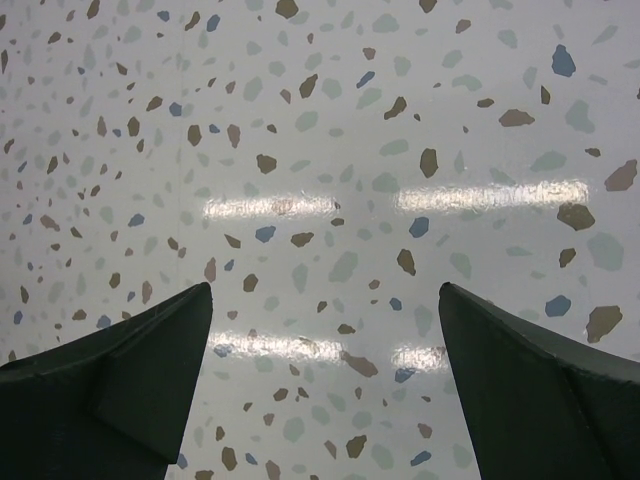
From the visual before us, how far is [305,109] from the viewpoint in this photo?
0.31m

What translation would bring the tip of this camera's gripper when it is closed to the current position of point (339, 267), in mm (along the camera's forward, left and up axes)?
(144, -10, 2)

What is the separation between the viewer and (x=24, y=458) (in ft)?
0.20

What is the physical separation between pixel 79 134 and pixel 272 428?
33.7 centimetres

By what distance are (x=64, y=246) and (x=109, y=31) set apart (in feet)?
0.71

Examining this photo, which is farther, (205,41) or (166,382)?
(205,41)

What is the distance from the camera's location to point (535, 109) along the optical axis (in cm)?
25.3

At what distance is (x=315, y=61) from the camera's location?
1.003 ft

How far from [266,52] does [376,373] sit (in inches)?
10.51

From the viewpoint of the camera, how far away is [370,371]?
0.28 m

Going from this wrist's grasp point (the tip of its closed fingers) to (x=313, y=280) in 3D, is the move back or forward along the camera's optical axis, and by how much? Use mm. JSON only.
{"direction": "forward", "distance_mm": 151}

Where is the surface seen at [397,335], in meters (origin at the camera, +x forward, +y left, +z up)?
(0.278, -0.049, -0.063)

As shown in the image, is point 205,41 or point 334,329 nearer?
point 334,329

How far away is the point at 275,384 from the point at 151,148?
0.24 metres

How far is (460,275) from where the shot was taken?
265 millimetres

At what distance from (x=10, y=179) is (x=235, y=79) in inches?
11.40

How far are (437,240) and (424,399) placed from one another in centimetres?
11.0

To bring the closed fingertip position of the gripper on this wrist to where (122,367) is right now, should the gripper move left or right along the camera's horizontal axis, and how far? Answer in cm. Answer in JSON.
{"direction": "left", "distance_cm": 4.3}

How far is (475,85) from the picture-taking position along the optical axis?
0.27m

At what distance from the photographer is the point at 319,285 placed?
0.30 metres

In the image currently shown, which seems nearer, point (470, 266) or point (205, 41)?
point (470, 266)

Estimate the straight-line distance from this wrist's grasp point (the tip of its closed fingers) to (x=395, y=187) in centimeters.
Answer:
15.3

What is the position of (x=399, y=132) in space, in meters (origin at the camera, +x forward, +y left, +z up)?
(0.282, -0.051, 0.081)

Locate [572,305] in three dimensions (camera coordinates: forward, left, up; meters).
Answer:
(0.242, -0.152, -0.037)

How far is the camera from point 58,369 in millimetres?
68

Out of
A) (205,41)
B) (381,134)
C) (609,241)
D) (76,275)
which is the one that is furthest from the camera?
(76,275)

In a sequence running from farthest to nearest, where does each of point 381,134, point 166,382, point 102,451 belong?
point 381,134 → point 166,382 → point 102,451
